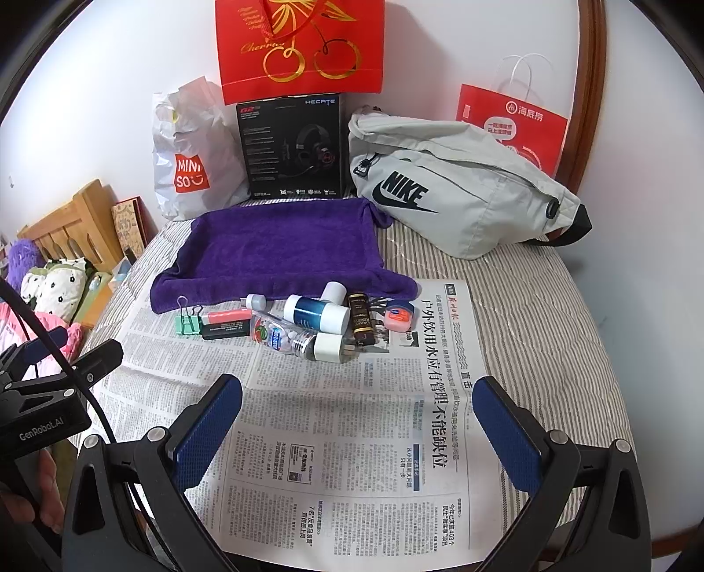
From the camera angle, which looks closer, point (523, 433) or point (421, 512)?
point (523, 433)

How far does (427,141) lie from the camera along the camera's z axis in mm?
402

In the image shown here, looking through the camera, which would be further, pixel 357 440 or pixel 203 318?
pixel 203 318

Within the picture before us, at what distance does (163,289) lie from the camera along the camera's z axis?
1.102ft

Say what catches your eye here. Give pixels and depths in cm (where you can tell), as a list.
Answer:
- grey waist bag (458, 189): 36.1 cm
- small pink tin (398, 318): 32.3 cm
- white plug adapter (330, 348): 28.9 cm
- black headset box (293, 150): 47.7 cm
- clear candy bottle (282, 337)
- white shopping bag (189, 163): 41.0 cm

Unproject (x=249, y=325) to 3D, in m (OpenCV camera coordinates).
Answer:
(-0.139, 0.033, 0.326)

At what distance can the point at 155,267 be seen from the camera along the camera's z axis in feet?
1.39

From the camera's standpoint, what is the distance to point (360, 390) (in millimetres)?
272

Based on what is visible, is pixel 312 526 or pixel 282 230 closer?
pixel 312 526

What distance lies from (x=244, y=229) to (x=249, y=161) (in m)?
0.16

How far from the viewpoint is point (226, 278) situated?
13.52 inches

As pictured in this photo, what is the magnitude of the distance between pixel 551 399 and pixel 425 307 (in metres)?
0.21

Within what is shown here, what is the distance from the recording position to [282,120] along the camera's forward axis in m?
0.42

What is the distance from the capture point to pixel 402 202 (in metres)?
0.44

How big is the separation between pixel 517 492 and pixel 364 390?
207mm

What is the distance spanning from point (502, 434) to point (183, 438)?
10.5 cm

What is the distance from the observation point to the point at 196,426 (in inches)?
2.68

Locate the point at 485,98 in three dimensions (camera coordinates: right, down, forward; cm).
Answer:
(23.6, -37.3, 35.8)
